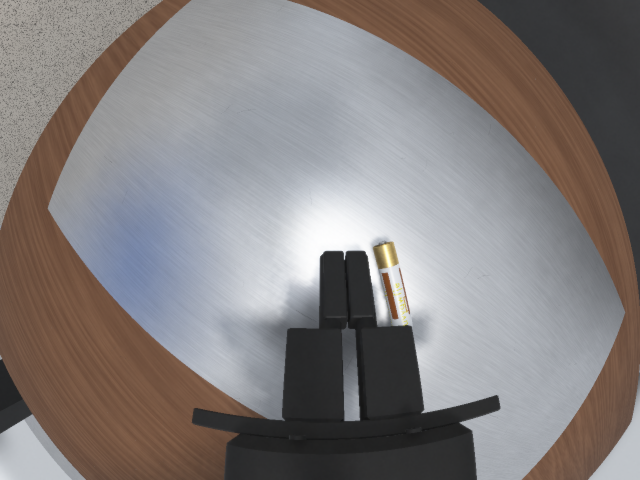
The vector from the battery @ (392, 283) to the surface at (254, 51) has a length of 15.5 centimeters.
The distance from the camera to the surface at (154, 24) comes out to 12.5 centimeters.
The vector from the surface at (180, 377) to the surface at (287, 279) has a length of 9.6 centimeters.
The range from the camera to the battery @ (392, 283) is 11.2 centimeters.
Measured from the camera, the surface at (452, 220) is 12.3 centimeters away.
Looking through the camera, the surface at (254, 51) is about 12.3 centimeters away.
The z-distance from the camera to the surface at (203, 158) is 12.2 centimeters.
